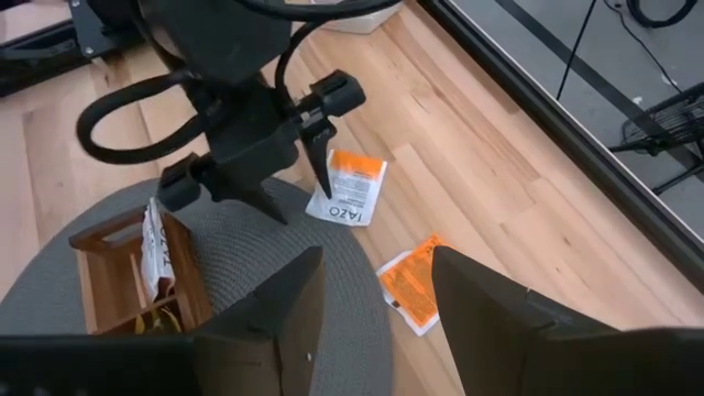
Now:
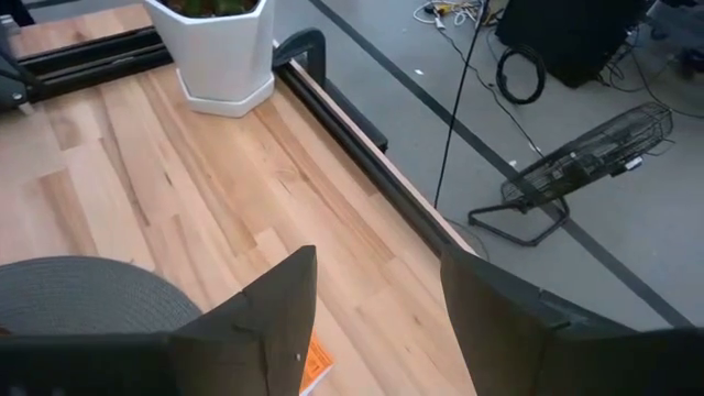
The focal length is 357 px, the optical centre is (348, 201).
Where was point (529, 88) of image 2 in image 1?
[671, 7]
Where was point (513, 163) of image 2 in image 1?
[637, 100]
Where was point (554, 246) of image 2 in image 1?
[684, 197]
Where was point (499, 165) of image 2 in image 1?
[620, 103]
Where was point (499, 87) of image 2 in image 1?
[629, 7]
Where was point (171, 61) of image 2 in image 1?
out of view
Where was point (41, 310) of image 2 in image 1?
[211, 208]
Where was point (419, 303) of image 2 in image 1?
[569, 224]
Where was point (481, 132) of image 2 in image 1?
[599, 64]
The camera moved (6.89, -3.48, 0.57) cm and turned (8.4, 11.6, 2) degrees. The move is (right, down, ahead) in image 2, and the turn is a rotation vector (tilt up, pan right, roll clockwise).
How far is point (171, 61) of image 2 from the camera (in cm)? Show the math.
In image 1: out of view, so can't triangulate
Estimated depth ~ 52.6 cm
